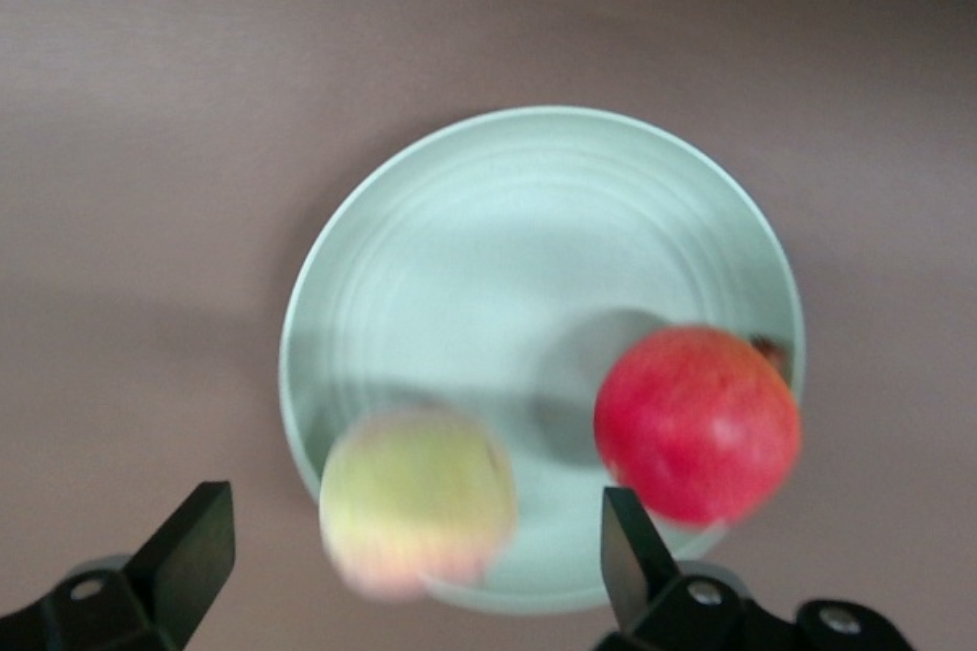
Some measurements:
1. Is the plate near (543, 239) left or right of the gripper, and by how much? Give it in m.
0.048 metres to the right
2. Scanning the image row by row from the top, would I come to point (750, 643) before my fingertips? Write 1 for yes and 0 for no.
0
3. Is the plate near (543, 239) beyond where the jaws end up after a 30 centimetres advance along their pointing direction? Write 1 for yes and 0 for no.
0
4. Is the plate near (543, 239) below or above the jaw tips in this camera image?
above
